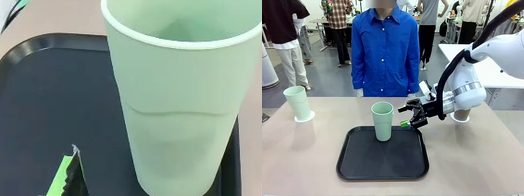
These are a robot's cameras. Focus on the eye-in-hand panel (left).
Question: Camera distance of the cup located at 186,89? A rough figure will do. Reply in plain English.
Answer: That's 149 millimeters.

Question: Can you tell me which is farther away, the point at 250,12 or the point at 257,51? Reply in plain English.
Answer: The point at 250,12 is farther.

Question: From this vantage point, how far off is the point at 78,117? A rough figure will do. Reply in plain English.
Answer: 317 millimeters.

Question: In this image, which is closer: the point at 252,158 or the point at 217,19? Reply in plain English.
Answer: The point at 217,19, it seems.

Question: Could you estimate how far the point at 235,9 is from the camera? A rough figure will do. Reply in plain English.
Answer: Close to 185 millimeters.

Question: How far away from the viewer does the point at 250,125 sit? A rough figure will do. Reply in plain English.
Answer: Its depth is about 305 millimeters.

